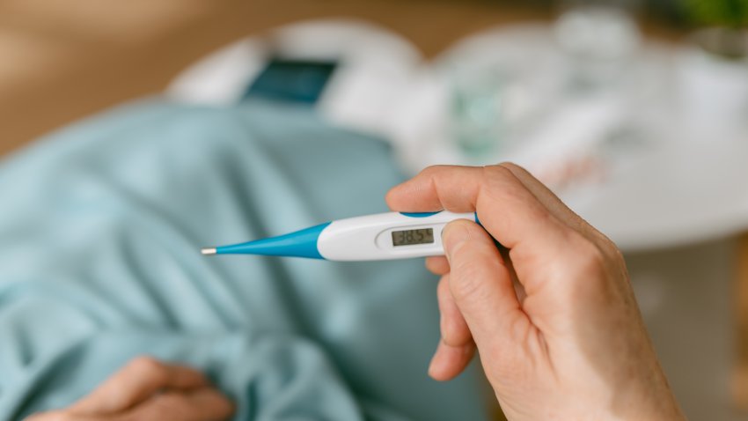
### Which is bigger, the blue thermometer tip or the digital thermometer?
The digital thermometer.

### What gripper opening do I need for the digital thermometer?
1.7 centimetres.

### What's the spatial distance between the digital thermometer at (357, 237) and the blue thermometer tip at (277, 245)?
3.5 centimetres.

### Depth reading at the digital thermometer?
49.1 centimetres.

